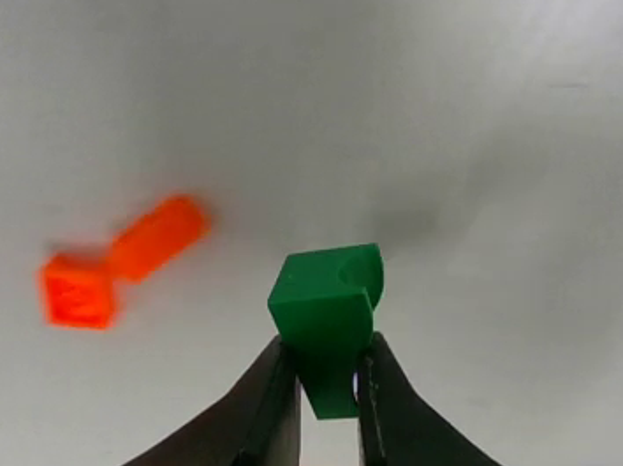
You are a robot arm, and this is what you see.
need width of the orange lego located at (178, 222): 1.1 cm
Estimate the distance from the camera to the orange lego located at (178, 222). 16.1 cm
